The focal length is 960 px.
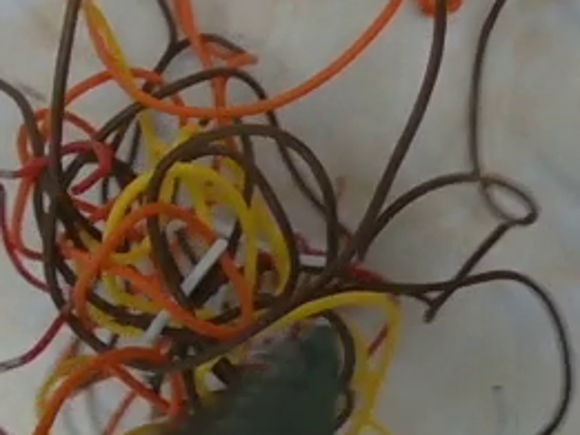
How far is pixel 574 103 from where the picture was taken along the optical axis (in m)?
0.187

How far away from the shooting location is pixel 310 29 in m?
0.207

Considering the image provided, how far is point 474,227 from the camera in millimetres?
200

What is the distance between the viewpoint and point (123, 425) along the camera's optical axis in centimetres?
24.5

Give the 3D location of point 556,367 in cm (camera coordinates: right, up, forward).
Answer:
(5.7, -3.2, 19.9)

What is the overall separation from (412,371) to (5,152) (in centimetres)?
10.9

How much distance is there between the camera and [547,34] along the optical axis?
0.187m

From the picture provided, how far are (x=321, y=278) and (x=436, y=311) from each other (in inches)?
1.02

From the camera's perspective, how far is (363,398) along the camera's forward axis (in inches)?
8.50

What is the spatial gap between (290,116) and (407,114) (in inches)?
1.04

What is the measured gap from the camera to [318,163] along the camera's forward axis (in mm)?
206

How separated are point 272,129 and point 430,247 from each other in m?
0.042

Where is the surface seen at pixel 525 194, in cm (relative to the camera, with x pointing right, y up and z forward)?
(4.9, 0.5, 19.5)

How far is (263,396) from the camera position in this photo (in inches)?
4.61

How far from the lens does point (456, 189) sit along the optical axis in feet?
0.657

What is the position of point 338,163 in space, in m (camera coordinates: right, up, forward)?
(0.011, 0.012, 0.210)
